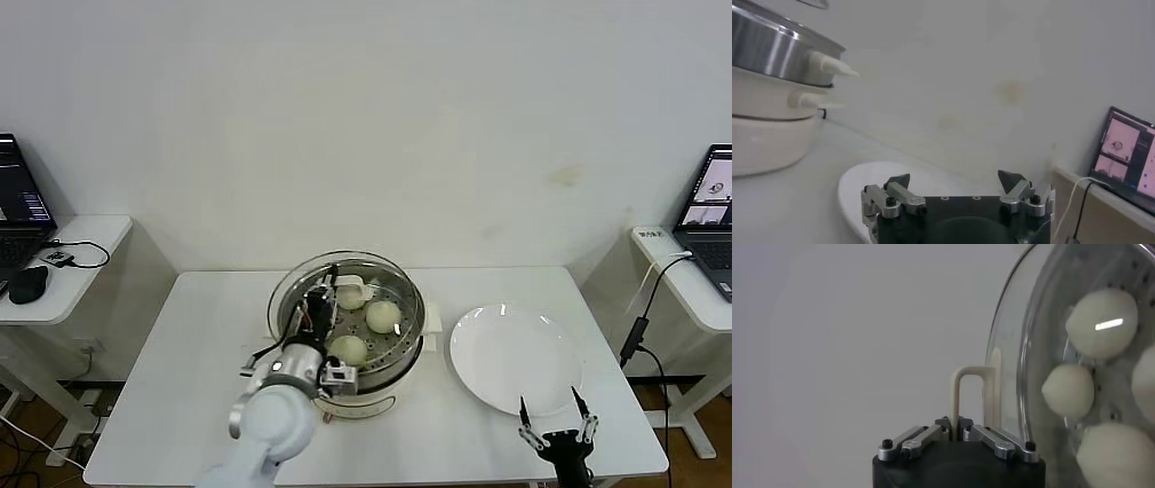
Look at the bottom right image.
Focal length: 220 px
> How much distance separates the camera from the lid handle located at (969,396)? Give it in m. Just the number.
0.536
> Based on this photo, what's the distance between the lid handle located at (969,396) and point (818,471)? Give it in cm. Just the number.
41.7
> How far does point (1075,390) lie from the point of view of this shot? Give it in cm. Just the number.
27.1
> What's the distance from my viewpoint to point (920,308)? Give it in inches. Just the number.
21.3
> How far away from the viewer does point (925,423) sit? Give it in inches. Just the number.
21.0
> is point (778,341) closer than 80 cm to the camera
Yes
